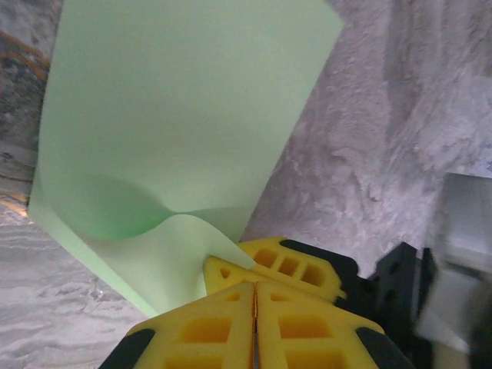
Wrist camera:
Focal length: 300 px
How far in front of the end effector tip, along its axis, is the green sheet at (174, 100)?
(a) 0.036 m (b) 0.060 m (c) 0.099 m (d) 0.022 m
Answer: (a)
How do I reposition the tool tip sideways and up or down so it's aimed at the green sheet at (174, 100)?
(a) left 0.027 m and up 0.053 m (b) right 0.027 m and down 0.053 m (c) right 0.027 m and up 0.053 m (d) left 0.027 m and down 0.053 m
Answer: (a)
